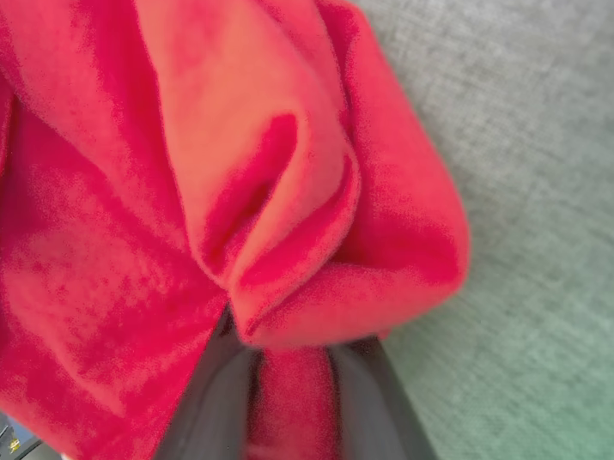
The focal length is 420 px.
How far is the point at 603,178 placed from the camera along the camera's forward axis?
66 mm

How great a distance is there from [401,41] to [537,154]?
0.03 meters

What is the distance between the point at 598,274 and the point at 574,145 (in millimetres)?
21

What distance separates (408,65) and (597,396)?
0.07m

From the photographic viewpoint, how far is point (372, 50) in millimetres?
76

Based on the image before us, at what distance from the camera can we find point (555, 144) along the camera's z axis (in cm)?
6.8

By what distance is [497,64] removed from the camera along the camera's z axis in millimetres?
70

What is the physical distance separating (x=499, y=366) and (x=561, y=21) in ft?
0.19

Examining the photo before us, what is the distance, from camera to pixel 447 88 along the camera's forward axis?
0.07 m

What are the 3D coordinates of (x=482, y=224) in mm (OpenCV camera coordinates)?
(30, -1, 74)

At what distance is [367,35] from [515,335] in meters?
0.06

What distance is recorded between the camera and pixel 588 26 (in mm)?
64

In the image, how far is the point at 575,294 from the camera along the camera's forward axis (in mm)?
70

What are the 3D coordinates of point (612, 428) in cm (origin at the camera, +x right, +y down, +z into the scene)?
(5.2, 3.4, 7.1)

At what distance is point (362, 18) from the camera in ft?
0.25

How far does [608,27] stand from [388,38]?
0.03 m

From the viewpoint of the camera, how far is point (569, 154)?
6.8 cm

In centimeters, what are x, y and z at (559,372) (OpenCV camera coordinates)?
(4.4, 2.5, 7.3)
